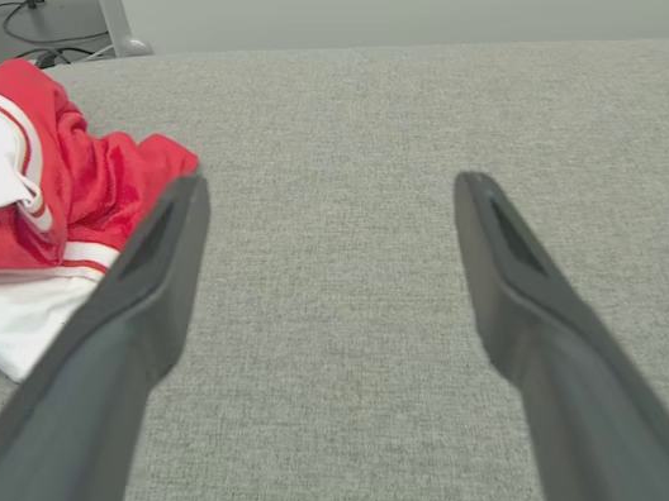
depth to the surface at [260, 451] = 228 mm
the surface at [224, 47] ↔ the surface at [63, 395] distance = 656 mm
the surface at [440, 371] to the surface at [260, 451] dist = 71 mm
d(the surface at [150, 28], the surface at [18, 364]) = 527 mm
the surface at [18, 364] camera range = 242 mm
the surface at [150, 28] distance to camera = 668 mm
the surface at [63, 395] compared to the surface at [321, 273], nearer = the surface at [63, 395]
